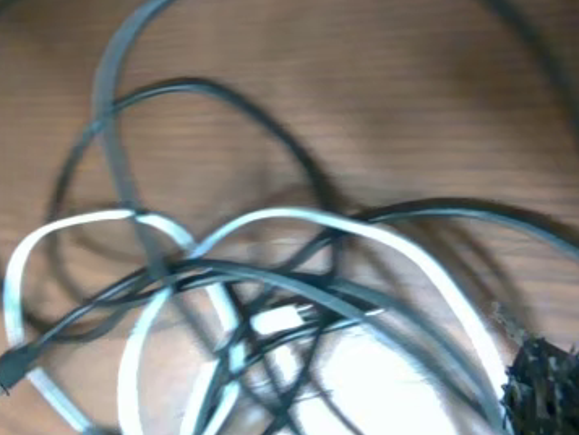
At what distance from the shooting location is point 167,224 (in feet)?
0.764

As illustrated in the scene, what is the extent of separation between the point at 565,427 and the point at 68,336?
0.227 m

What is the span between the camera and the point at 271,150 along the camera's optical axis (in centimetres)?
21.7

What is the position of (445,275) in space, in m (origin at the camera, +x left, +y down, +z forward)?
(-0.055, 0.020, 0.195)

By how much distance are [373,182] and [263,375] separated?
91 millimetres

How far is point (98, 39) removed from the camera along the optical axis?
24.2 centimetres

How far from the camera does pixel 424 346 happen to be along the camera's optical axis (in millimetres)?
200

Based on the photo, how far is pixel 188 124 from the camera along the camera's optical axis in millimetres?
228

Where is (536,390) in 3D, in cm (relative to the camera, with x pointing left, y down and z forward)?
(-4.1, 2.9, 9.3)

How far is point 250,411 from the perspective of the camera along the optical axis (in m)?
0.223

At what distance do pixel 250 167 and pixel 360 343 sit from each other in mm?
82

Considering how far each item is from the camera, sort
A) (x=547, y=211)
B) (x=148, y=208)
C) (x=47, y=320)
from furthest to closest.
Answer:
1. (x=47, y=320)
2. (x=148, y=208)
3. (x=547, y=211)

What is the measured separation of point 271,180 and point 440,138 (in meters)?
0.066

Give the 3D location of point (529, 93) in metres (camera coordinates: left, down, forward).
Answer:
(-0.081, -0.042, 0.187)

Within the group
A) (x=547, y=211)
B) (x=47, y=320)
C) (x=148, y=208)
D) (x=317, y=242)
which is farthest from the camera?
(x=47, y=320)

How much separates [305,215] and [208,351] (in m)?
0.075

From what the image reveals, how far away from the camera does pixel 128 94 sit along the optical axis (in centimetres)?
23.8

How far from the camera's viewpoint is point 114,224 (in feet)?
0.796

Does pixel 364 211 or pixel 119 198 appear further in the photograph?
pixel 119 198

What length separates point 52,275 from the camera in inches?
10.05

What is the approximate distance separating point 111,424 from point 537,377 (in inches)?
8.34

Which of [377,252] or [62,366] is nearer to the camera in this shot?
[377,252]

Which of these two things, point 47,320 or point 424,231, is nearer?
point 424,231
